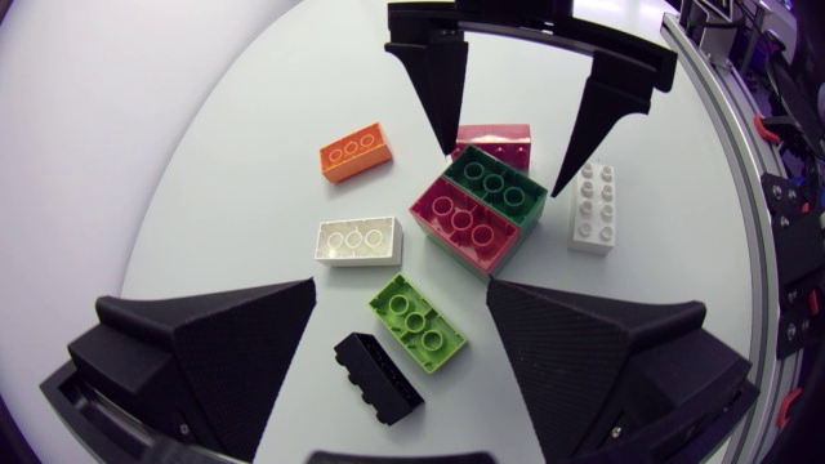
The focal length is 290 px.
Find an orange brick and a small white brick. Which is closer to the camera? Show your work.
Orange brick: at (355, 150), depth ≈ 25.4 cm
Small white brick: at (359, 241), depth ≈ 21.4 cm
Comparison: 21.4 < 25.4
Closer: small white brick
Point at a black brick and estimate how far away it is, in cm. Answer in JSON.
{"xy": [377, 378], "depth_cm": 15.4}
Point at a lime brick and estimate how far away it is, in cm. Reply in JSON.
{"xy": [415, 324], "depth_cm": 17.8}
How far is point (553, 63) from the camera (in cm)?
25.8
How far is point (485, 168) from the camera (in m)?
0.191
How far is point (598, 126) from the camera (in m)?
0.104
